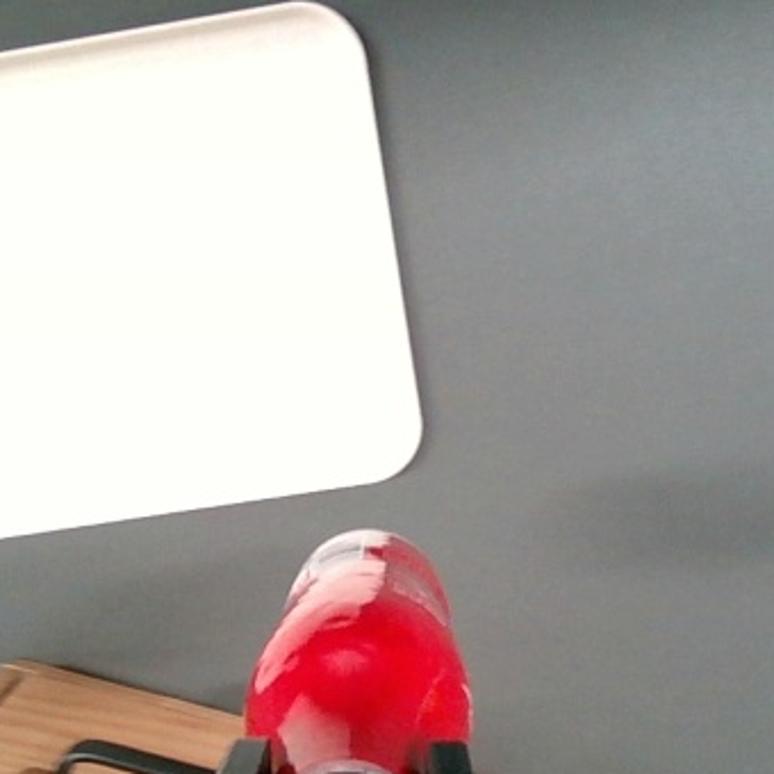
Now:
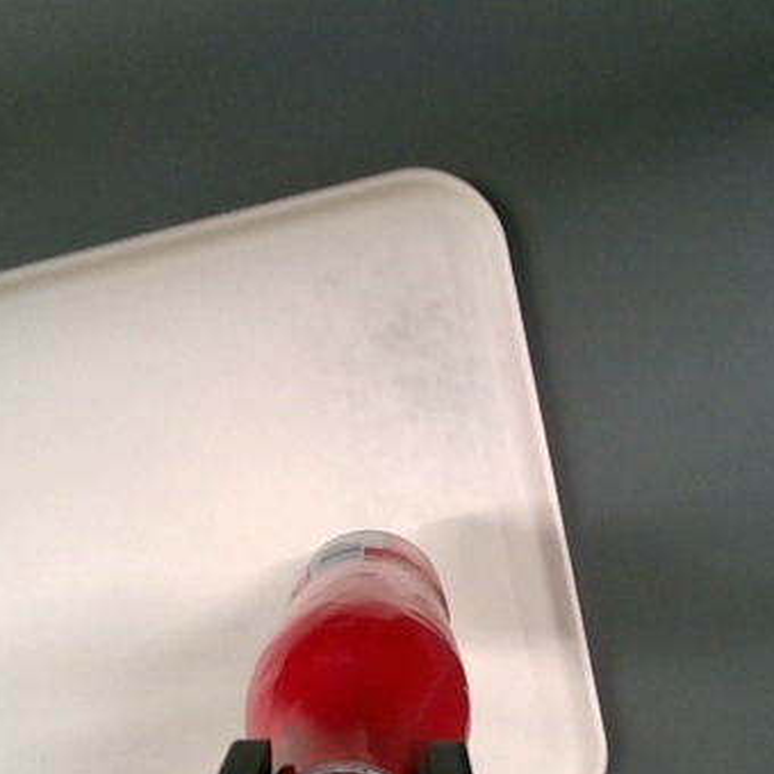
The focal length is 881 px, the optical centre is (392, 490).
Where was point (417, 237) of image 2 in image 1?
[302, 54]
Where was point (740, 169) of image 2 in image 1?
[528, 24]
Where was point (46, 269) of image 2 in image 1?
[22, 55]
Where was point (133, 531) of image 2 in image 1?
[86, 262]
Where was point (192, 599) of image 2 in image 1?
[129, 315]
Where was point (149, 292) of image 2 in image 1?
[102, 80]
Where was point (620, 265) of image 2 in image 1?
[443, 87]
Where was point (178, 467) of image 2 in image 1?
[121, 215]
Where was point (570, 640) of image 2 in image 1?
[396, 355]
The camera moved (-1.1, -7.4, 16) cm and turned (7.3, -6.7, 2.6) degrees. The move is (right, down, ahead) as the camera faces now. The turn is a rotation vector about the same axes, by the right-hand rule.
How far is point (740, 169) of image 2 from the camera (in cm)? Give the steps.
In image 1: (528, 24)
Lens distortion: small
Corrected for the turn = (528, 24) rotated by (-7.3, 6.7, -2.6) degrees = (607, 143)
Shift in x = 607 − 740 = -133 px
Pixels from centre = 607 − 392 = 215 px
Depth = (focal length × move right − pixels from centre × move ahead) / shift = (881 × (-1.1) − 215 × 16) / (-133) = (-969.1 − 3440) / (-133) = -4409.1 / (-133) = 33.2 cm
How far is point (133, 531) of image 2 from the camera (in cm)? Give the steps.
In image 1: (86, 262)
Lens distortion: small
Corrected for the turn = (86, 262) rotated by (-7.3, 6.7, -2.6) degrees = (196, 395)
Shift in y = 395 − 531 = -136 px
Pixels from centre = 395 − 490 = -95 px
Depth = (focal length × move down − pixels from centre × move ahead) / shift = (881 × (-7.4) − (-95) × 16) / (-136) = (-6519.4 − (-1520)) / (-136) = -4999.4 / (-136) = 36.8 cm
